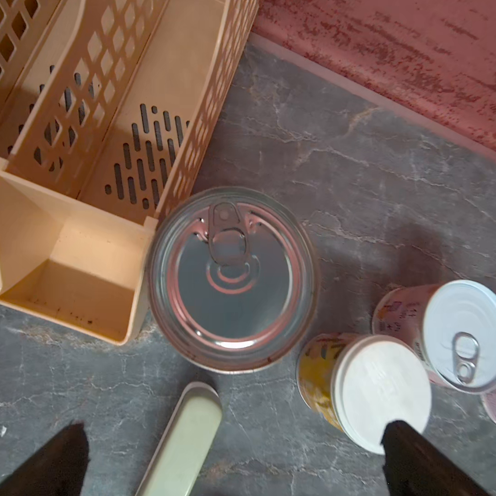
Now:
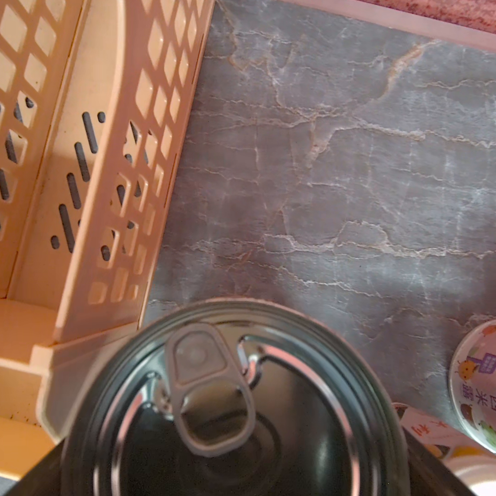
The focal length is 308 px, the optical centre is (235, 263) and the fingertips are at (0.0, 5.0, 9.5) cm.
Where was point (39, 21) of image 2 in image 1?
[129, 37]
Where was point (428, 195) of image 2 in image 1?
[367, 202]
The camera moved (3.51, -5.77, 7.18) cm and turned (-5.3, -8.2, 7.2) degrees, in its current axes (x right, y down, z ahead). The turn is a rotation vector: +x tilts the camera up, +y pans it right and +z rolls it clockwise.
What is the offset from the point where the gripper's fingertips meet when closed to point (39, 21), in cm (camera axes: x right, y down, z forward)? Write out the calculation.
Match in image 1: (129, 37)
Lens distortion: small
With the camera's turn undone = (129, 37) rotated by (5.3, 8.2, -7.2) degrees = (141, 15)
Parallax in x = 141 - 39 = 102 px
Pixels from centre = 141 - 235 = -94 px
Depth = (focal length × move right - pixels from centre × move ahead) / parallax = (308 × 3.51 - (-94) × 7.18) / 102 = (1081.08 - (-674.92)) / 102 = 1756 / 102 = 17.2 cm
Right of the camera ≈ -10.9 cm
Down from the camera ≈ -12.7 cm
Offset = (right, down, depth) - fingertips = (-10.9, -12.7, 17.2) - (0.0, 5.0, 9.5) = (-10.9, -17.7, 7.7) cm
Between the fingers? no
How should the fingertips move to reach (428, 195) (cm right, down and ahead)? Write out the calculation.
Match in image 1: (367, 202)
Lens distortion: small
With the camera's turn undone = (367, 202) rotated by (5.3, 8.2, -7.2) degrees = (416, 145)
Parallax in y = 145 - 195 = -50 px
Pixels from centre = 145 - 263 = -118 px
Depth = (focal length × move down - pixels from centre × move ahead) / parallax = (308 × (-5.77) - (-118) × 7.18) / (-50) = (-1777.16 - (-847.24)) / (-50) = -929.92 / (-50) = 18.6 cm
Right of the camera ≈ 11.6 cm
Down from the camera ≈ -3.9 cm
Offset = (right, down, depth) - fingertips = (11.6, -3.9, 18.6) - (0.0, 5.0, 9.5) = (11.6, -8.9, 9.1) cm
Between the fingers? no
